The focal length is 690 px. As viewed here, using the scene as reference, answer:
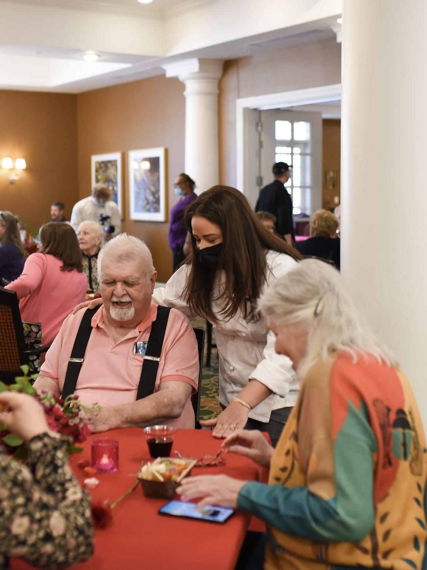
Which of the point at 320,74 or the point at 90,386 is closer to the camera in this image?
the point at 90,386

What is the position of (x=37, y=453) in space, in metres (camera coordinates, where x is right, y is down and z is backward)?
(-0.34, 0.33, -1.34)

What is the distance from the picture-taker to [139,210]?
11.6 meters

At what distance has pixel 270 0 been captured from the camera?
24.7 ft

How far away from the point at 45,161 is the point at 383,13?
37.0 ft

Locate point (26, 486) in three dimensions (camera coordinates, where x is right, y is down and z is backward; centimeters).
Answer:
(-33, 35, -120)

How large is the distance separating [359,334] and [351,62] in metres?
1.70

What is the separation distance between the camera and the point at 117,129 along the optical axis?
12094 mm

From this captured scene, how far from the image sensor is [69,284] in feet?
15.0

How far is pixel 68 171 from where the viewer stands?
531 inches

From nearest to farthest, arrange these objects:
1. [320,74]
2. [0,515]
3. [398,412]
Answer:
[0,515], [398,412], [320,74]

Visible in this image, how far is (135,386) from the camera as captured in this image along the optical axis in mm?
2576

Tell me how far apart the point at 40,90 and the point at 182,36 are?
495 centimetres

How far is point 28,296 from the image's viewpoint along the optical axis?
14.9 ft

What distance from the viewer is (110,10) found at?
339 inches

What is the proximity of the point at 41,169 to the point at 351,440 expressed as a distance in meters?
12.6

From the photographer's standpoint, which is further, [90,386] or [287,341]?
[90,386]

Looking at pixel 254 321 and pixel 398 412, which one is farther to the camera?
pixel 254 321

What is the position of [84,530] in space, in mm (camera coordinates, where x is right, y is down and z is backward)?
(-237, 452, -1264)

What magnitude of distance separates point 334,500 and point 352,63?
203 cm

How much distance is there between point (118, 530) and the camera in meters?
1.53

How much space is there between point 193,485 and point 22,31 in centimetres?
781

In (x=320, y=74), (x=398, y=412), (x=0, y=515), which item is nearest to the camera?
(x=0, y=515)
